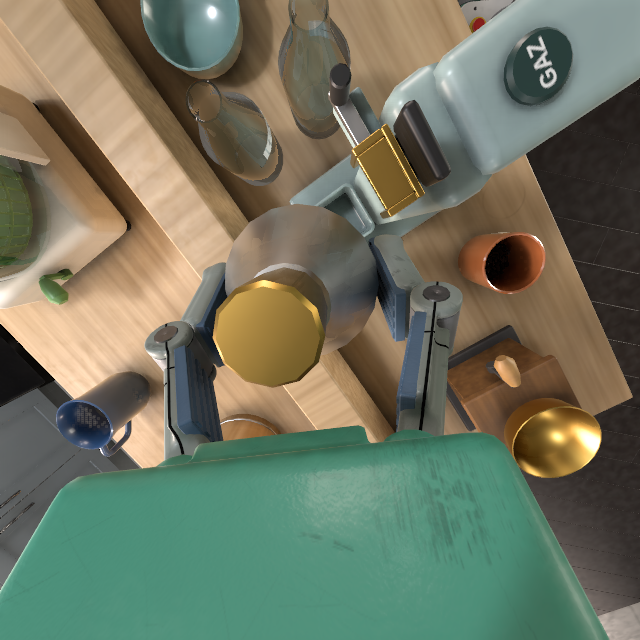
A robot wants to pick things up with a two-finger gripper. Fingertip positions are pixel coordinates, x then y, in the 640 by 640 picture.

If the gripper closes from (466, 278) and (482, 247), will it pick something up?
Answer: No

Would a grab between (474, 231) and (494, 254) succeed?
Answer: Yes

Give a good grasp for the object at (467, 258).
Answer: [[481, 291], [492, 230]]

